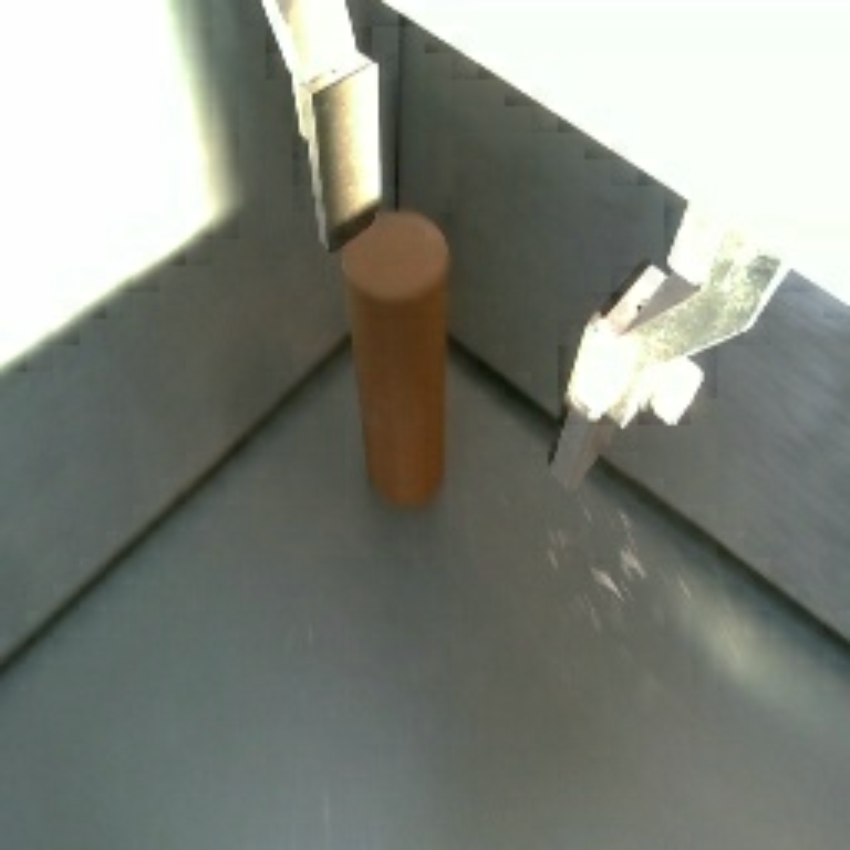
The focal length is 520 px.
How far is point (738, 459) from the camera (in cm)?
23.0
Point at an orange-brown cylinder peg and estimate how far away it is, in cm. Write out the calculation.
Pixel: (396, 270)
Edges: (356, 358), (443, 358)
Size in pixels = 443 - 356 = 87 px
Physical size ≈ 3.4 cm
Depth = focal length · physical size / size in pixels = 520 · 3.4 / 87 = 20.3 cm
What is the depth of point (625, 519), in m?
0.25
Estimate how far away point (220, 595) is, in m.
0.24
